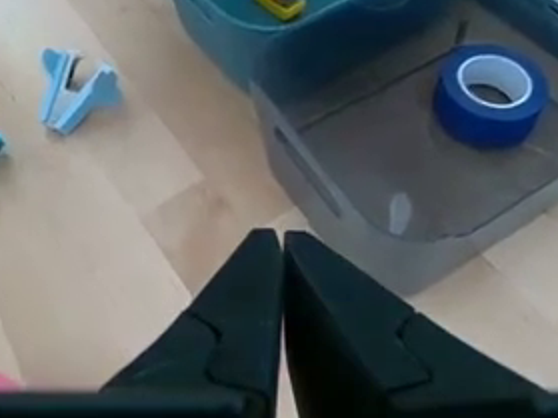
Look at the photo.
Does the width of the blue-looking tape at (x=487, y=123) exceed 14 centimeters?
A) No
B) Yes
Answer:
A
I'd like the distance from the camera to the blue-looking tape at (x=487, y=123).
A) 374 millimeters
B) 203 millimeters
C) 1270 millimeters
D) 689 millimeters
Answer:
A
